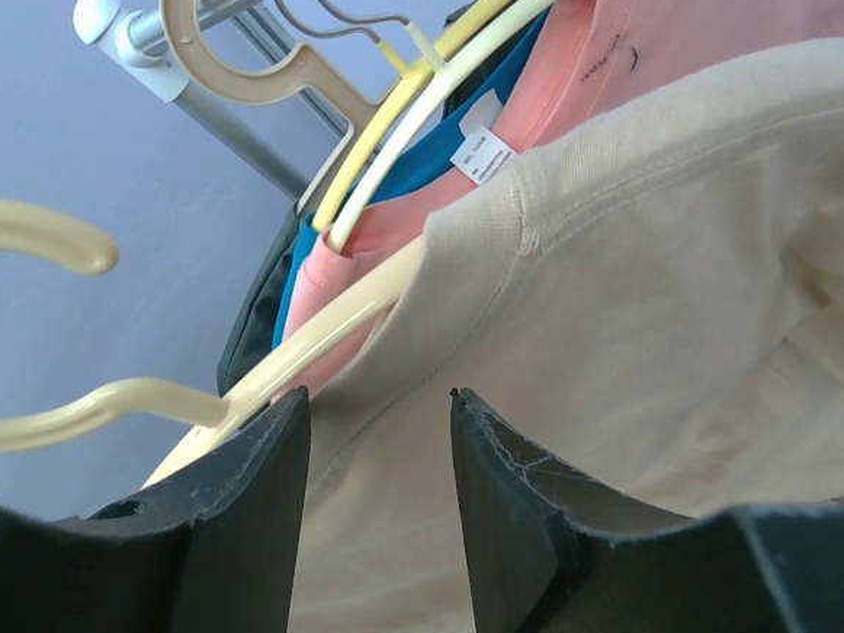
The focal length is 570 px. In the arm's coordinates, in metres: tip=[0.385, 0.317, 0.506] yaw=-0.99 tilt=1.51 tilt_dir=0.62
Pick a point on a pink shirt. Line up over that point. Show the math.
Pink shirt: pixel (610, 47)
Where the gripper would land: (430, 441)
Gap right in the picture ≈ 0.086 m
Gap up in the picture ≈ 0.195 m
Picture right, in the arm's axes = (cos(yaw), sin(yaw)) = (cos(-0.99), sin(-0.99)) = (0.549, -0.836)
Picture up, in the arm's axes = (-sin(yaw), cos(yaw)) = (0.836, 0.549)
Move = gap right × picture right + gap up × picture up = 0.086 × (0.549, -0.836) + 0.195 × (0.836, 0.549) = (0.210, 0.035) m
Goal = tip + move = (0.385, 0.317) + (0.210, 0.035) = (0.595, 0.352) m
Distance to move = √(0.210² + 0.035²) = 0.213 m
Lined up to begin with (within 0.02 m)? 0.213 ≥ 0.02, so no
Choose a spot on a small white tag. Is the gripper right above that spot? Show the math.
Small white tag: pixel (484, 153)
Where the gripper would land: (430, 441)
Gap right in the picture ≈ 0.012 m
Gap up in the picture ≈ 0.182 m
Picture right, in the arm's axes = (cos(yaw), sin(yaw)) = (cos(-0.99), sin(-0.99)) = (0.549, -0.836)
Picture up, in the arm's axes = (-sin(yaw), cos(yaw)) = (0.836, 0.549)
Move = gap right × picture right + gap up × picture up = 0.012 × (0.549, -0.836) + 0.182 × (0.836, 0.549) = (0.159, 0.090) m
Goal = tip + move = (0.385, 0.317) + (0.159, 0.090) = (0.544, 0.407) m
Distance to move = √(0.159² + 0.090²) = 0.183 m
Lined up (within 0.02 m)? 0.183 ≥ 0.02, so no
